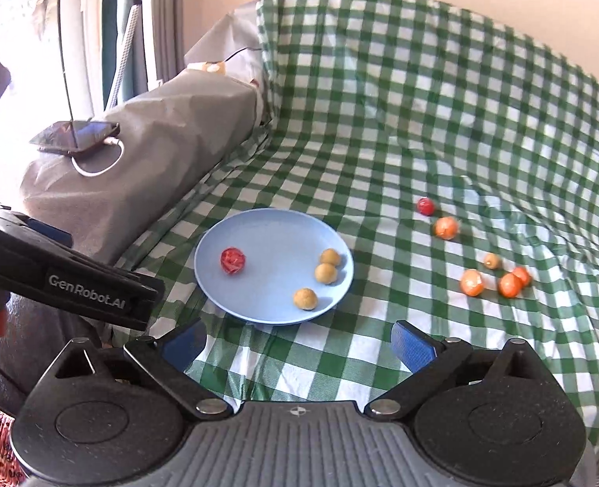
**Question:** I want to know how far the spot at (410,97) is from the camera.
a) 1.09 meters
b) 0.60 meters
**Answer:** b)

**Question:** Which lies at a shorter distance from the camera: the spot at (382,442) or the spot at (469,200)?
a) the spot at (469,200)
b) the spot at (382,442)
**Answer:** b)

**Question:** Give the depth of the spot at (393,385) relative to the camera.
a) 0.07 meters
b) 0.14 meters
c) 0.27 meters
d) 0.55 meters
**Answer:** c)

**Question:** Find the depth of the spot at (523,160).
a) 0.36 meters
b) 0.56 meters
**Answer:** b)

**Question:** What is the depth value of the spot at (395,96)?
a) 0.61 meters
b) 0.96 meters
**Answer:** a)

